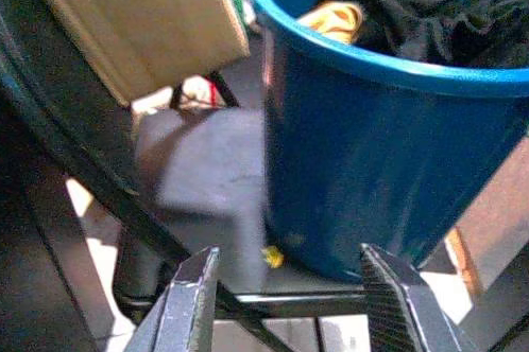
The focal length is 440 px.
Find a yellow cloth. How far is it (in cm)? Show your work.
Position in the image: (337, 20)
Opposite edges: (315, 9), (359, 27)
Size in pixels = sqrt((359 - 315)^2 + (27 - 9)^2) = 48 px
Actual size: about 5.4 cm
Depth = focal length * actual size / size in pixels = 440 * 5.4 / 48 = 49.5 cm
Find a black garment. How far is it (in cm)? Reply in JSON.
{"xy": [417, 20], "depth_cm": 42.6}
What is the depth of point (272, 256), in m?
0.557
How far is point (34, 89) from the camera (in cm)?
30.1
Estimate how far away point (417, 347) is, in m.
0.073
